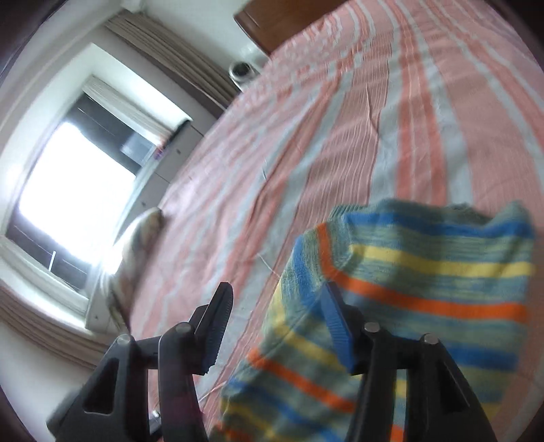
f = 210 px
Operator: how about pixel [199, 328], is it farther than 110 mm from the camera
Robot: no
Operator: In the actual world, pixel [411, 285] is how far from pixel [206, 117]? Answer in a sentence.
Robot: That's roughly 2400 mm.
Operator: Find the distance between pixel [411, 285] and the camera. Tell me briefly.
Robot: About 121 mm.
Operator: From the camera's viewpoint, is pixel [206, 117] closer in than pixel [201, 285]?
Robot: no
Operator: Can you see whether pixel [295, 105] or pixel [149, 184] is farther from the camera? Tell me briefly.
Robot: Farther: pixel [149, 184]
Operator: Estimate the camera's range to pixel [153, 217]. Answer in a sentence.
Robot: I'd say 592 mm.
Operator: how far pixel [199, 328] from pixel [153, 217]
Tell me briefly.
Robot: About 634 mm.
